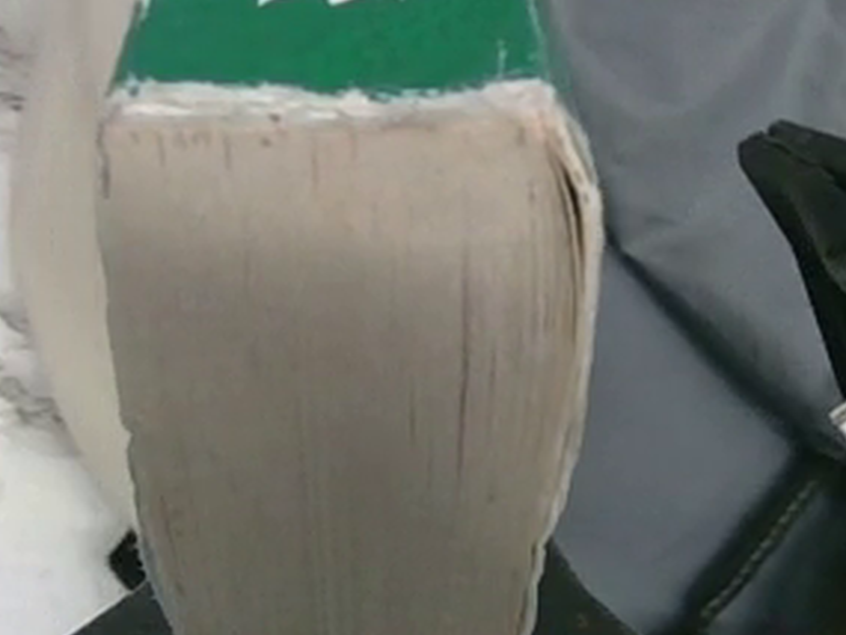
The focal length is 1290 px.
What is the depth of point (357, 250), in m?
0.069
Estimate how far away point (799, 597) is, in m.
0.419
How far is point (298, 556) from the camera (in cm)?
8.0
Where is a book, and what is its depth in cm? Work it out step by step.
Pixel: (348, 179)
Endpoints: (108, 326), (592, 326)
Size in pixels = 592 - 108 = 484 px
True size ≈ 2.7 cm
Depth = focal length × true size / size in pixels = 1290 × 2.7 / 484 = 7.2 cm
